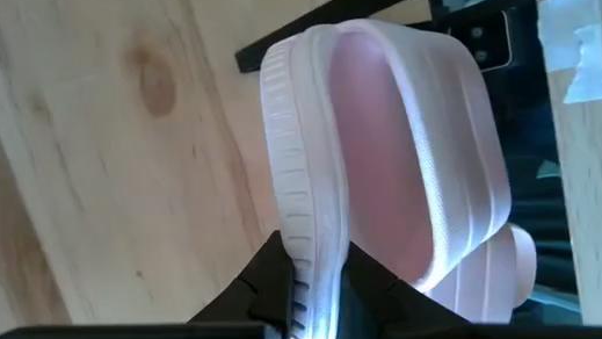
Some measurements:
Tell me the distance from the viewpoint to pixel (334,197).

Depth: 9.1 cm.

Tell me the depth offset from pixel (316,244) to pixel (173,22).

By about 9.2 cm.

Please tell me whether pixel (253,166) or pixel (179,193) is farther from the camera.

Pixel (253,166) lies farther out.

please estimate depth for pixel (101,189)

Somewhere near 15.4 cm.

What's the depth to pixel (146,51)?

I'd say 17.0 cm.

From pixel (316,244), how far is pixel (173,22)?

Around 14.3 cm.

